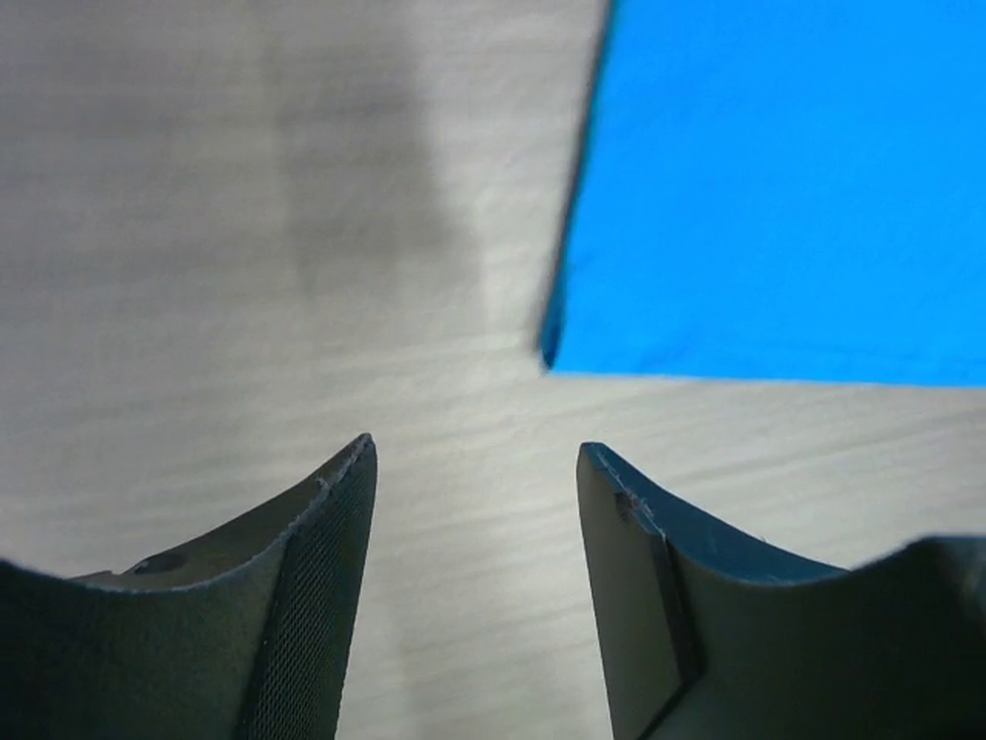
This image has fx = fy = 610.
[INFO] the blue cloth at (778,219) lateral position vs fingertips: 104 millimeters right
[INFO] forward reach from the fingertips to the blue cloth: 95 millimeters
